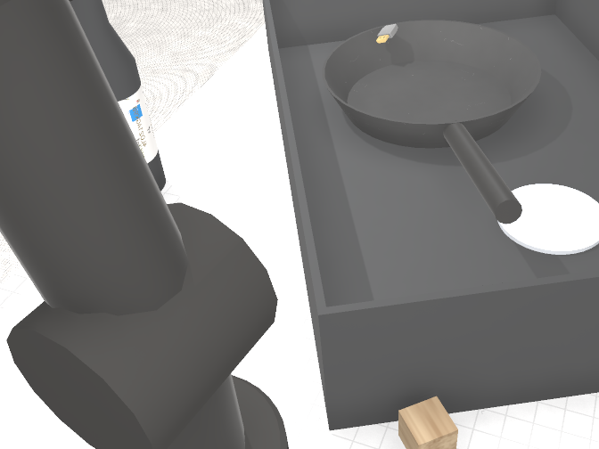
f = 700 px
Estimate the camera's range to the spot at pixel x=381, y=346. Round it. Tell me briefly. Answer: Maybe 44 centimetres.
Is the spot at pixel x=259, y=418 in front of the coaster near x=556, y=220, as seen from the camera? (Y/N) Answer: Y
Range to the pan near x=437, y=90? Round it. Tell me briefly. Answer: Depth: 82 centimetres.
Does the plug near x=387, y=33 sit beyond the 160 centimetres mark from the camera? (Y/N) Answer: N
